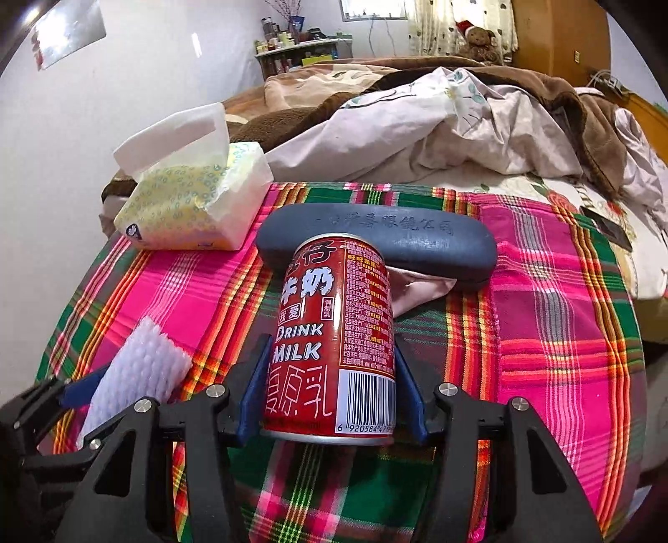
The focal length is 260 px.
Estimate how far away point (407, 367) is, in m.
0.088
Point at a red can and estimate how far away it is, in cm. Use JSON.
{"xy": [330, 379], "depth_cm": 7.4}
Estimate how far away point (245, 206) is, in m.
0.185
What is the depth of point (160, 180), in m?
0.169
